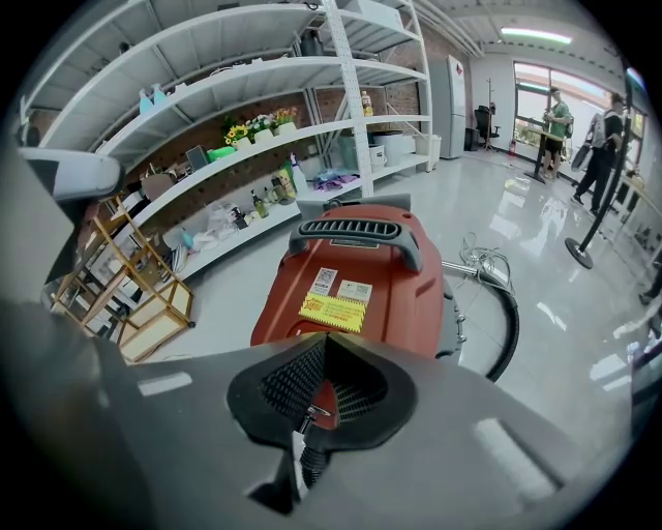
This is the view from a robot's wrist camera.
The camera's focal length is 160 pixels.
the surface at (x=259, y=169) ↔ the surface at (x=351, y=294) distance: 1466mm
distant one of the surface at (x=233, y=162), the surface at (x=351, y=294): The surface at (x=233, y=162)
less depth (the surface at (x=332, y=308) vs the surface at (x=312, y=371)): The surface at (x=312, y=371)
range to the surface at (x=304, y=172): 1379mm
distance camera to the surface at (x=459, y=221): 775mm
